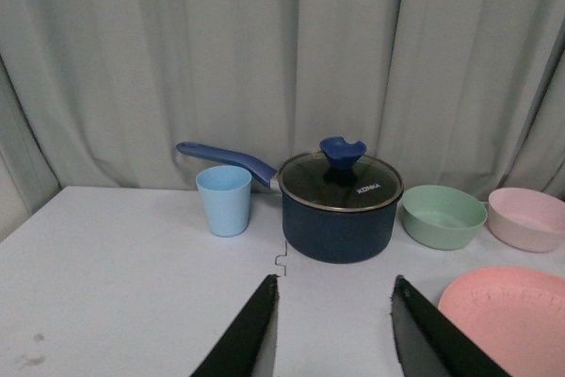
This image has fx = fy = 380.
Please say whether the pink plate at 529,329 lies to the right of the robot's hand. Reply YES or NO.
YES
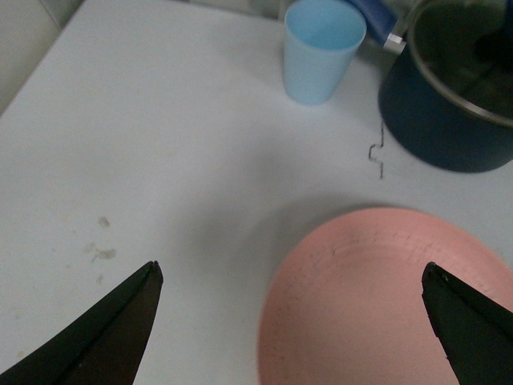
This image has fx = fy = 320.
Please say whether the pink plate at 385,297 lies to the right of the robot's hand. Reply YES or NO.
YES
